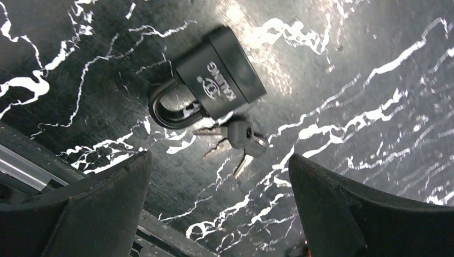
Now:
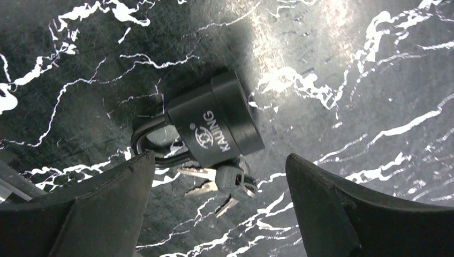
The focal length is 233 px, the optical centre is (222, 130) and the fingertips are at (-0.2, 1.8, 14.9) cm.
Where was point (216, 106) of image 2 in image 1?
[217, 57]
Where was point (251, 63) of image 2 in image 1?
[242, 20]
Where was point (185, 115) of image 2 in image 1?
[191, 70]
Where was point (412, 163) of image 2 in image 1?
[410, 99]
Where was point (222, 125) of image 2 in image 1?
[225, 75]
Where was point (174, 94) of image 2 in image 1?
[179, 58]
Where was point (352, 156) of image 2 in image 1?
[351, 99]
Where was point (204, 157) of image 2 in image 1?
[215, 109]
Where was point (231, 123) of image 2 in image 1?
[234, 72]
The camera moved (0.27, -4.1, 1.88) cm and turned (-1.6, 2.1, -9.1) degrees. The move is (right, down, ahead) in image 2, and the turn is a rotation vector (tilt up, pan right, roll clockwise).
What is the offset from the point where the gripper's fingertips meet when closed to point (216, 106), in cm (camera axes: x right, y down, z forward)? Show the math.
Same point in image 1: (217, 57)
Lens distortion: small
Without the rotation = (217, 57) rotated by (1.6, -2.1, 9.1) degrees = (221, 49)
Disparity in y = 49 - 106 = -57 px
Pixels from centre = 49 - 130 = -81 px
Depth = (focal length * move down - pixels from centre * move ahead) / disparity = (233 * (-4.1) - (-81) * 1.88) / (-57) = (-955.3 - (-152.28)) / (-57) = -803.02 / (-57) = 14.1 cm
Right of the camera = (x - centre x) * depth / focal length = (216 - 222) * 14.1 / 233 = -0.4 cm
Down from the camera = (y - centre y) * depth / focal length = (106 - 130) * 14.1 / 233 = -1.5 cm
From the fingertips = (right, down, depth) - fingertips = (-0.4, -1.5, 14.1) - (-0.2, 1.8, 14.9) = (-0.2, -3.3, -0.8) cm
Between the fingers? no
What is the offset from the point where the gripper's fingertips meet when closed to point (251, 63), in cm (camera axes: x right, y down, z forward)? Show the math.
Same point in image 1: (242, 20)
Lens distortion: small
Without the rotation = (242, 20) rotated by (1.6, -2.1, 9.1) degrees = (251, 16)
Disparity in y = 16 - 63 = -47 px
Pixels from centre = 16 - 130 = -114 px
Depth = (focal length * move down - pixels from centre * move ahead) / disparity = (233 * (-4.1) - (-114) * 1.88) / (-47) = (-955.3 - (-214.32)) / (-47) = -740.98 / (-47) = 15.8 cm
Right of the camera = (x - centre x) * depth / focal length = (251 - 222) * 15.8 / 233 = 2.0 cm
Down from the camera = (y - centre y) * depth / focal length = (63 - 130) * 15.8 / 233 = -4.5 cm
From the fingertips = (right, down, depth) - fingertips = (2.0, -4.5, 15.8) - (-0.2, 1.8, 14.9) = (2.2, -6.3, 0.9) cm
Between the fingers? no
